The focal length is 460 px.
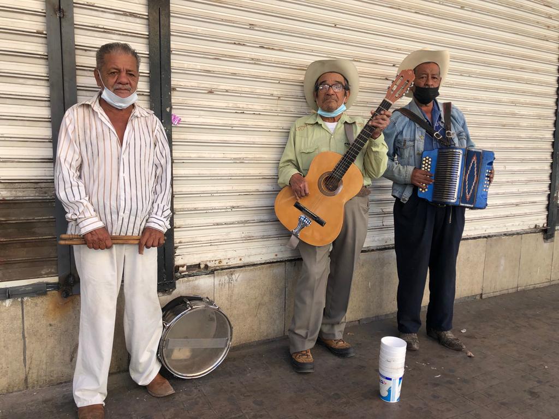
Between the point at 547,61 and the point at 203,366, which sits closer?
the point at 203,366

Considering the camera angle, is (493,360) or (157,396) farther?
(493,360)

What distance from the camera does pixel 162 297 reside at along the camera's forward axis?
3482mm

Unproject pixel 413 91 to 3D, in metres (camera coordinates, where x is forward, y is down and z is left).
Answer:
(3.88, -0.99, -1.12)

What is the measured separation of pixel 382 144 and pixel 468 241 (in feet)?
7.26

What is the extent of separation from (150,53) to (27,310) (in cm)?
191

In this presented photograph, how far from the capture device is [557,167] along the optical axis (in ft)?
18.8

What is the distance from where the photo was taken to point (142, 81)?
321cm

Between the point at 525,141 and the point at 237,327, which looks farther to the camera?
the point at 525,141

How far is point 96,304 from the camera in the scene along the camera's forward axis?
2775mm

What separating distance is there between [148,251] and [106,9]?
1.62 m

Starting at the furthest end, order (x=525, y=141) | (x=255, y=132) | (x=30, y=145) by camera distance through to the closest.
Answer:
1. (x=525, y=141)
2. (x=255, y=132)
3. (x=30, y=145)

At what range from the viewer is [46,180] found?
119 inches

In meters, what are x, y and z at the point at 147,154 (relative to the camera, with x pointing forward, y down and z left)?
(2.89, -0.34, 0.83)

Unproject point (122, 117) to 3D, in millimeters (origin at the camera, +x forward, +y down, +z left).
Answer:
(2838, -563, 965)

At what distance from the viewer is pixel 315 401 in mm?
3096

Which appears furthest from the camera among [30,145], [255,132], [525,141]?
[525,141]

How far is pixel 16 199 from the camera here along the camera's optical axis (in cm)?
297

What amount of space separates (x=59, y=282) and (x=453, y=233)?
304 centimetres

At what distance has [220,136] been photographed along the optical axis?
11.8 ft

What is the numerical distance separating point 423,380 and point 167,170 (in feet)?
7.83

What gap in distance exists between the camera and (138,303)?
9.68 feet

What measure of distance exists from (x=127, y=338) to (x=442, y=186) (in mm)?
2567
